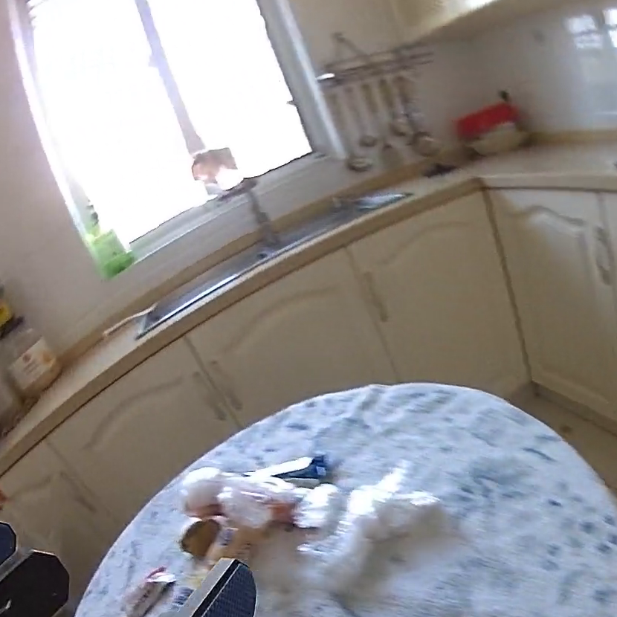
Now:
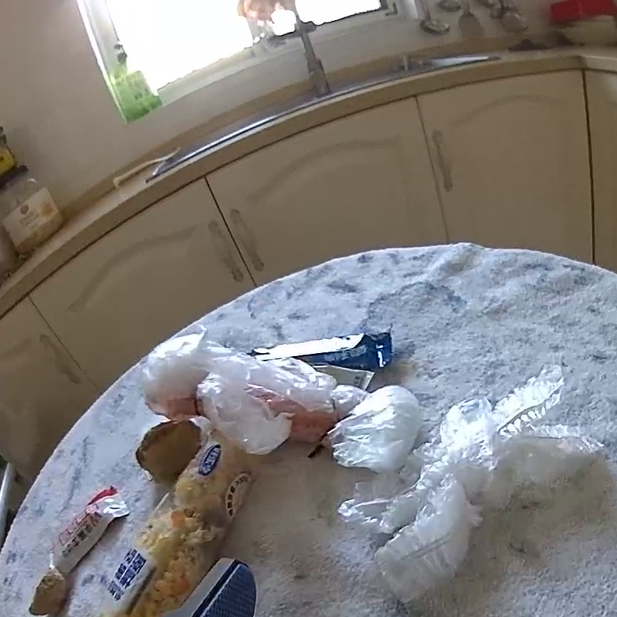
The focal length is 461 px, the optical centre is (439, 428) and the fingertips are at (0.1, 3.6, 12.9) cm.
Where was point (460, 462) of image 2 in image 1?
[359, 516]
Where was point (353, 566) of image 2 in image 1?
[311, 580]
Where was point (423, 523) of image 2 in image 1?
[340, 547]
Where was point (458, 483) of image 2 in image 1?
[358, 527]
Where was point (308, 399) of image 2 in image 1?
[281, 497]
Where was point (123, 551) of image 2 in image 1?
[174, 601]
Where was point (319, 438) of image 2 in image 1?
[289, 518]
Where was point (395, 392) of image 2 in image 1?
[329, 487]
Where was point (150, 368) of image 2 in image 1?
[185, 489]
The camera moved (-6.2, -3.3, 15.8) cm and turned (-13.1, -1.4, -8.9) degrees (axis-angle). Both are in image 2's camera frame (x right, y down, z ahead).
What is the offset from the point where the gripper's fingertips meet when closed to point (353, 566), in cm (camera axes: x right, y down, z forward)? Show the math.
Same point in image 1: (311, 580)
Lens distortion: too large to triangulate
Depth ~ 17.7 cm
Right of the camera ~ -3.4 cm
Down from the camera ~ 5.5 cm
Offset = (right, down, depth) - fingertips = (-3.4, 5.5, 17.7) - (0.1, 3.6, 12.9) = (-3.5, 1.9, 4.8) cm
Would the fingertips close on that exact spot? no
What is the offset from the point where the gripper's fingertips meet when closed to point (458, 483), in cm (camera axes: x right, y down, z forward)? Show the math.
Same point in image 1: (358, 527)
Lens distortion: small
With the camera's turn undone = (358, 527) rotated by (13.1, 1.4, 8.9) degrees = (365, 408)
Shift in x = 365 - 458 = -93 px
Pixels from centre = 365 - 439 = -74 px
Depth = (focal length * move right - pixels from centre * move ahead) / shift = (461 * (-6.2) - (-74) * 15.8) / (-93) = (-2858.2 - (-1169.2)) / (-93) = -1689 / (-93) = 18.2 cm
Right of the camera = (x - centre x) * depth / focal length = (458 - 439) * 18.2 / 461 = 0.8 cm
Down from the camera = (y - centre y) * depth / focal length = (483 - 428) * 18.2 / 461 = 2.2 cm
Offset = (right, down, depth) - fingertips = (0.8, 2.2, 18.2) - (0.1, 3.6, 12.9) = (0.7, -1.4, 5.3) cm
Would the fingertips close on that exact spot? no
